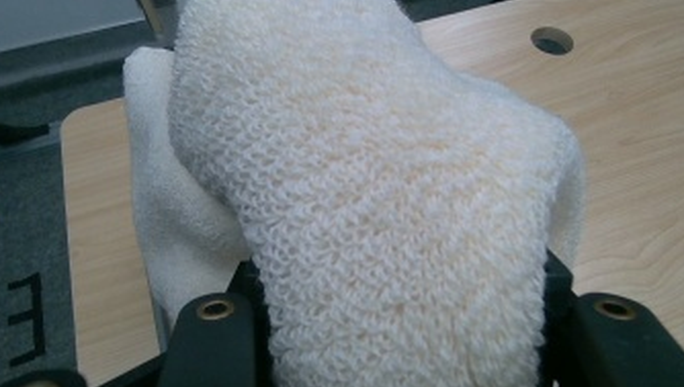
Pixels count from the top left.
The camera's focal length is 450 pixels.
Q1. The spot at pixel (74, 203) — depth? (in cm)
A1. 40.5 cm

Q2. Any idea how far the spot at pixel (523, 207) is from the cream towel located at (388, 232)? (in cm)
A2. 2.5 cm

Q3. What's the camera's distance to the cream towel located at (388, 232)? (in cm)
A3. 7.7 cm

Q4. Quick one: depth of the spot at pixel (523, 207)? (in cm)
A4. 7.9 cm

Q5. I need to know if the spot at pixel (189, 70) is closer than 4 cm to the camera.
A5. no

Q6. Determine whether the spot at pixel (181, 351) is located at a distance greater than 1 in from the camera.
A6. yes

